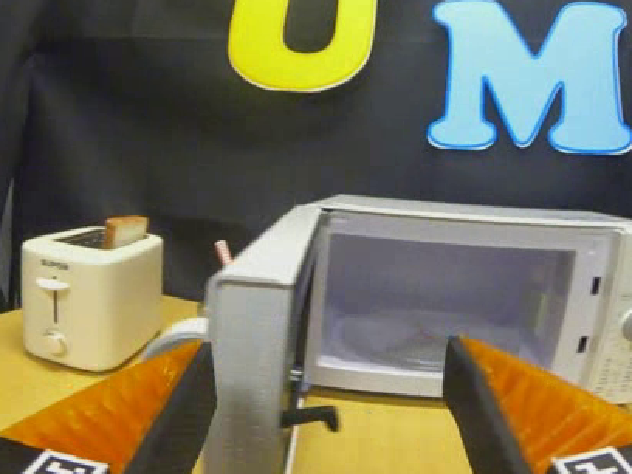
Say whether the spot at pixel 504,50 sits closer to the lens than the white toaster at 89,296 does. nope
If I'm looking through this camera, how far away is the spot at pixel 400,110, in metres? 0.789m
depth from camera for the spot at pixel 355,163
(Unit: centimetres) 82.1cm
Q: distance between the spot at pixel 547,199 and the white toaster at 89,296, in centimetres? 66.9cm
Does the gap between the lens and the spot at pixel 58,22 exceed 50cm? yep
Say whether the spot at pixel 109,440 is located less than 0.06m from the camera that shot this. nope
